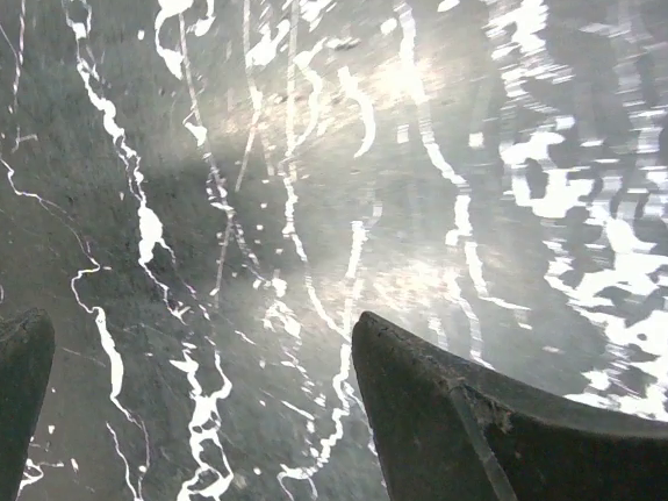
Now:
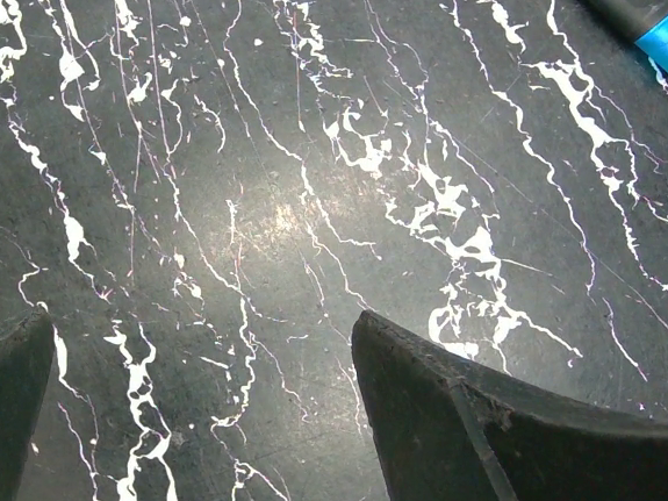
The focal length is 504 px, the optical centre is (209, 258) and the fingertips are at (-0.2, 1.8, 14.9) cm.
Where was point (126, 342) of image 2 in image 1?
[196, 370]
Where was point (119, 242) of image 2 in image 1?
[205, 251]
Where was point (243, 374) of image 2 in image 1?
[327, 427]
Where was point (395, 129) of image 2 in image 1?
[597, 167]
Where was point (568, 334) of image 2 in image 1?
out of view
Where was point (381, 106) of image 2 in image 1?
[596, 131]
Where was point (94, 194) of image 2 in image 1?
[183, 183]
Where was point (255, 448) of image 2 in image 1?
out of view
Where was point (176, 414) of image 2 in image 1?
[241, 456]
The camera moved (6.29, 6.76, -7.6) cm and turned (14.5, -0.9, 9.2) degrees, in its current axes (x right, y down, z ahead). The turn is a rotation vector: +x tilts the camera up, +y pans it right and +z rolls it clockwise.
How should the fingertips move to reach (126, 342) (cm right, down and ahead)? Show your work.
Same point in image 1: (196, 370)
Lens distortion: small
With the camera's turn undone = (196, 370) rotated by (-14.5, 0.9, -9.2) degrees = (234, 515)
Parallax in y = 515 - 342 = 173 px
Pixels from centre = 515 - 258 = 257 px
Depth = (focal length · move down - pixels from centre · move ahead) / parallax = (504 · 6.76 - 257 · (-7.6)) / 173 = (3407.04 - (-1953.2)) / 173 = 5360.24 / 173 = 31.0 cm
Right of the camera = (x - centre x) · depth / focal length = (126 - 209) · 31.0 / 504 = -5.1 cm
Down from the camera = (y - centre y) · depth / focal length = (342 - 258) · 31.0 / 504 = 5.2 cm
Offset = (right, down, depth) - fingertips = (-5.1, 5.2, 31.0) - (-0.2, 1.8, 14.9) = (-4.9, 3.4, 16.1) cm
Would the fingertips close on that exact spot? no
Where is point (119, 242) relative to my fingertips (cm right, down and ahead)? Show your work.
Same point in image 1: (205, 251)
Lens distortion: small
With the camera's turn undone = (205, 251) rotated by (-14.5, 0.9, -9.2) degrees = (222, 380)
Parallax in y = 380 - 242 = 138 px
Pixels from centre = 380 - 258 = 122 px
Depth = (focal length · move down - pixels from centre · move ahead) / parallax = (504 · 6.76 - 122 · (-7.6)) / 138 = (3407.04 - (-927.2)) / 138 = 4334.24 / 138 = 31.4 cm
Right of the camera = (x - centre x) · depth / focal length = (119 - 209) · 31.4 / 504 = -5.6 cm
Down from the camera = (y - centre y) · depth / focal length = (242 - 258) · 31.4 / 504 = -1.0 cm
Offset = (right, down, depth) - fingertips = (-5.6, -1.0, 31.4) - (-0.2, 1.8, 14.9) = (-5.4, -2.8, 16.5) cm
Would the fingertips close on that exact spot? no
